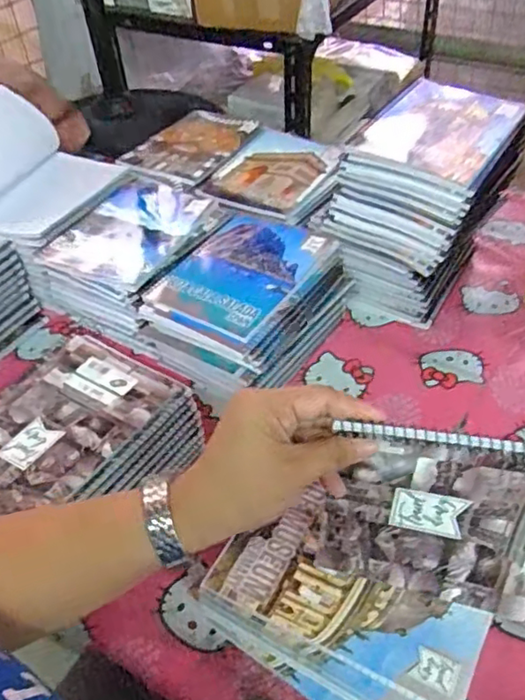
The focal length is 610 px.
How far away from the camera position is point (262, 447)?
13.77 inches

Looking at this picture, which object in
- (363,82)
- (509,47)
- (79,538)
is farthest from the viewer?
(509,47)

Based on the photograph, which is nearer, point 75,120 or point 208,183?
point 208,183

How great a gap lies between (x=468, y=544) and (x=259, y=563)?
0.519 ft

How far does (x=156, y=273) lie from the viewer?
0.74m

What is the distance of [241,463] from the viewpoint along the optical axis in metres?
0.35

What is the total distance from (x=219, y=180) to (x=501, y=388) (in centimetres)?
47.9

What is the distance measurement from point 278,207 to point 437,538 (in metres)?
0.53

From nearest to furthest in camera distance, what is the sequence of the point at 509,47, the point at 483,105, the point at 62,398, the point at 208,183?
the point at 62,398, the point at 483,105, the point at 208,183, the point at 509,47

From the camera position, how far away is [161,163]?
36.47 inches

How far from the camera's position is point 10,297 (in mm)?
822

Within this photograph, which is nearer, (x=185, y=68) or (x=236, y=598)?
(x=236, y=598)

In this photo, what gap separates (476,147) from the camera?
671 millimetres

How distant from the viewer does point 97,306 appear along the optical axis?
77.4 cm

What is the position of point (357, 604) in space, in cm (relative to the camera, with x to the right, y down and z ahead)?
(6.9, 18.5, 42.8)

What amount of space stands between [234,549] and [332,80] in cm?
128.6

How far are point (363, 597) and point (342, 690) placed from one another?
0.216 ft

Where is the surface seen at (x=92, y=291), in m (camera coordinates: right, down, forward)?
(-0.206, -0.069, 0.761)

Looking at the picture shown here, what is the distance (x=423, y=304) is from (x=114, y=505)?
53.7 centimetres

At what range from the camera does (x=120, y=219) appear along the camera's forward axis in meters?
0.82

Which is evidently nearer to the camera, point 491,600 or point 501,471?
point 501,471

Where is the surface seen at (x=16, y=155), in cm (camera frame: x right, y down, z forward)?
(-35.1, -27.6, 91.6)

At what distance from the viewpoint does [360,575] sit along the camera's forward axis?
1.441 ft
